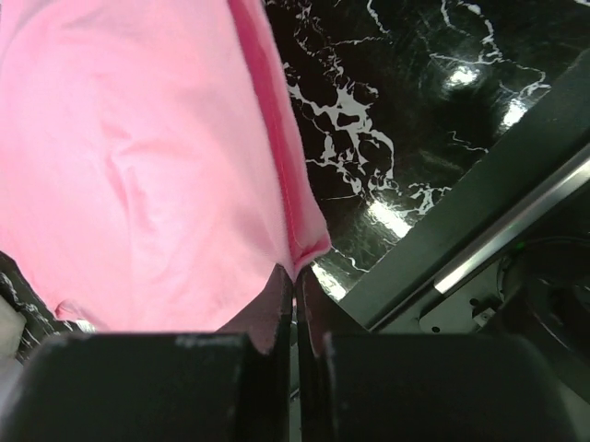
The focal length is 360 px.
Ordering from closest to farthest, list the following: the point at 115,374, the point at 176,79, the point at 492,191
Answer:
the point at 115,374 < the point at 492,191 < the point at 176,79

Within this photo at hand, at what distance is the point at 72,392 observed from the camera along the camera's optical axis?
0.03 metres

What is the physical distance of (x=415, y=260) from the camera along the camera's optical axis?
287 millimetres

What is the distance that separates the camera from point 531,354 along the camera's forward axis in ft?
0.11

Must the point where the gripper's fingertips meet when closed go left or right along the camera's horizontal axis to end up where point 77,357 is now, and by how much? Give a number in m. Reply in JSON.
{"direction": "left", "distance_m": 0.019}

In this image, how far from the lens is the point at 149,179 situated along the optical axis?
1.030ft

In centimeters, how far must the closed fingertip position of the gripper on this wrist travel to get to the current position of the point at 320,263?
17.5

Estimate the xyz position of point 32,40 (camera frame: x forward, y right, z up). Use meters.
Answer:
(0.302, -0.225, 0.156)

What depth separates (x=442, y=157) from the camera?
245mm

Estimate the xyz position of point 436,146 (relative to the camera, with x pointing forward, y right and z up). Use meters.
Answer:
(0.244, 0.094, 0.053)

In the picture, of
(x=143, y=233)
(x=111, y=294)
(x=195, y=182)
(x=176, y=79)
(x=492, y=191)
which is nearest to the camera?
(x=492, y=191)

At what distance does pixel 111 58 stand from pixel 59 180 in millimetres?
161

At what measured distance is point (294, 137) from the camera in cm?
18.5

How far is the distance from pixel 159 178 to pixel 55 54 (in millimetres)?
134

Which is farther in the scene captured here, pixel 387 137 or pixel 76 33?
pixel 76 33

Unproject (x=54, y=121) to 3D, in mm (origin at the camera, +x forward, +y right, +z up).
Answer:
(336, -230, 98)

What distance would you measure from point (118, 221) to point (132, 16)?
19.0 cm

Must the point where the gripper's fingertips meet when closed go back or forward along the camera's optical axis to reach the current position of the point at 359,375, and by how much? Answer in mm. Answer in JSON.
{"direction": "back", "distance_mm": 117}

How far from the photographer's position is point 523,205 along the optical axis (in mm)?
237

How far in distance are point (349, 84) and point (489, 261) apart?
162mm

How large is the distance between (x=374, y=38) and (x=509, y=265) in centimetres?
17.4

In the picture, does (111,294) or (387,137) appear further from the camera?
(111,294)

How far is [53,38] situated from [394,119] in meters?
0.28

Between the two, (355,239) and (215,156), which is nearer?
(215,156)

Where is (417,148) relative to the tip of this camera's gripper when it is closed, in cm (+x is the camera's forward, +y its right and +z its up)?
(10.1, 8.4, 7.2)

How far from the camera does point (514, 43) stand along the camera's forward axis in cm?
20.5

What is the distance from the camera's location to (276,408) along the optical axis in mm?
59
